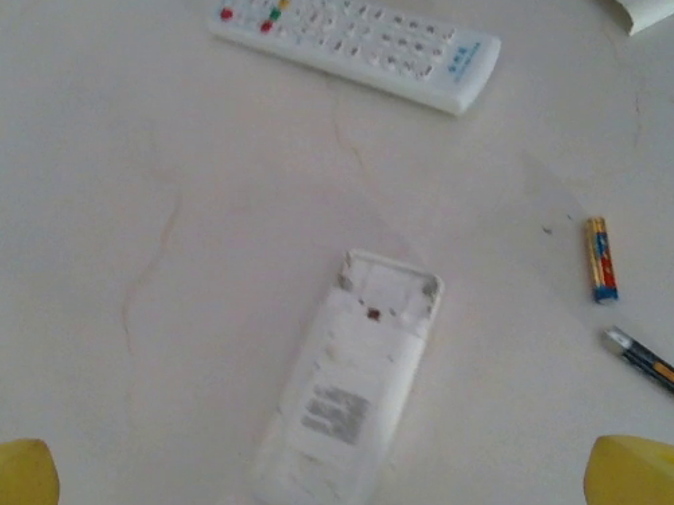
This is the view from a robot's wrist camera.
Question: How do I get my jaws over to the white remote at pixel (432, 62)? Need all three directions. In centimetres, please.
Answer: Getting the fingertips onto the white remote at pixel (432, 62) requires moving 6.4 cm right, 4.9 cm up and 24.4 cm forward.

